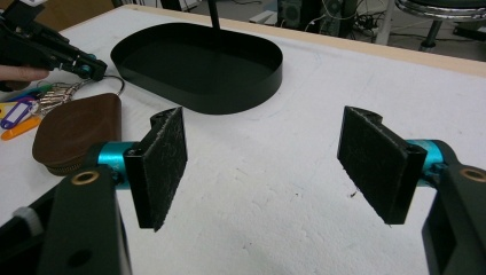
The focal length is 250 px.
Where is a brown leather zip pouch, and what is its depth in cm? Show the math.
Location: (81, 124)
Endpoints: (36, 159), (119, 102)
Span in pixels = √((119 - 36)² + (159 - 102)²) = 101 px
Real span ≈ 10.6 cm
Distance from the camera = focal length × real span / span in pixels = 250 × 10.6 / 101 = 26.2 cm
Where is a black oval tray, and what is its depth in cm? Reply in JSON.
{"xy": [210, 68], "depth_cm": 38.5}
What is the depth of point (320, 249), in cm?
18.1
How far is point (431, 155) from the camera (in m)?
0.08
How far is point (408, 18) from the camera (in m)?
1.82
